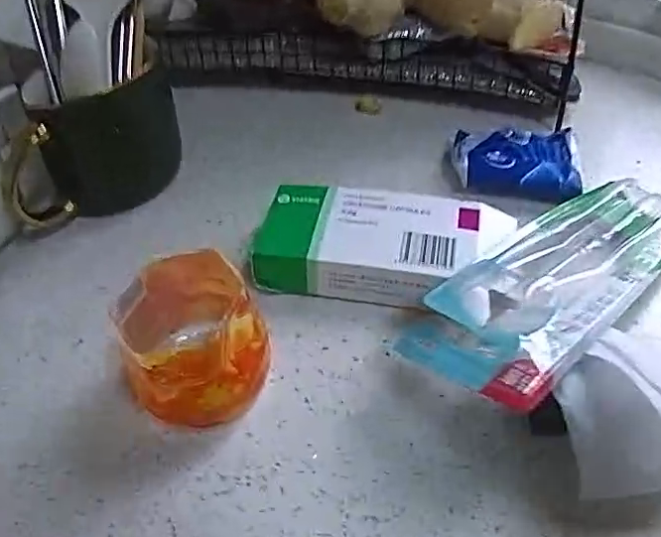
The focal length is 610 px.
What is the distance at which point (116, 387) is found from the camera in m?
0.275

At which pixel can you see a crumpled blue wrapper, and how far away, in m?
(517, 162), 0.351 m

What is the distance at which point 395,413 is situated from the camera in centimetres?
25.8

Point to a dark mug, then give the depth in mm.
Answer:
(110,137), 328 mm

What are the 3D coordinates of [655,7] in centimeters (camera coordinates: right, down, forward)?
(26.8, -24.7, 45.1)

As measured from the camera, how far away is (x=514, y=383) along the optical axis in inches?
8.18

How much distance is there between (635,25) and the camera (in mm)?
468

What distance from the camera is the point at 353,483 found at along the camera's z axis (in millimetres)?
236

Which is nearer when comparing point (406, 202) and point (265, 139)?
point (406, 202)

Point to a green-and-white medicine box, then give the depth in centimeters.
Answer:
[373, 246], 29.3 centimeters

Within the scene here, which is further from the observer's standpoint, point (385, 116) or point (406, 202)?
point (385, 116)

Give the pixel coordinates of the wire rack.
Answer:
(373, 53)

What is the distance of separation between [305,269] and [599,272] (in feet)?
0.454

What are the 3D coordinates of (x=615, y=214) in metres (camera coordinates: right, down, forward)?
(0.155, -0.036, 0.315)

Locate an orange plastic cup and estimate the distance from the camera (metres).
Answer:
[195,340], 0.225 metres

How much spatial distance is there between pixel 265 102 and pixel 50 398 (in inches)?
10.37

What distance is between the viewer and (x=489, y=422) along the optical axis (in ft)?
0.830

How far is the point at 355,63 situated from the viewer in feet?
1.375

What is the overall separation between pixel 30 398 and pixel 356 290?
17.0 centimetres

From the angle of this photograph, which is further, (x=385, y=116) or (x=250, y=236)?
(x=385, y=116)

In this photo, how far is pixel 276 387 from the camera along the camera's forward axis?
0.271 meters

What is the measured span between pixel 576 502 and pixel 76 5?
14.69 inches
